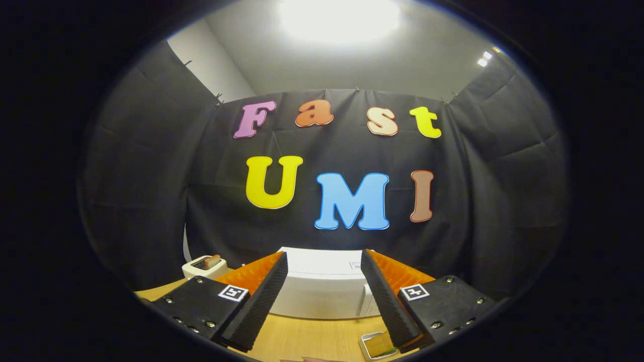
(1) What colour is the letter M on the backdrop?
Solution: Blue
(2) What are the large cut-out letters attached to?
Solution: A black cloth backdrop
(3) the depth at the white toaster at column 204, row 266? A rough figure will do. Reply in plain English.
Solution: Looks like 0.42 m.
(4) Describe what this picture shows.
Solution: A fisheye view past two gripper fingers shows a wooden tabletop with a white boxy object and some smaller items, in front of a black cloth with colourful letters reading "Fast UMI".
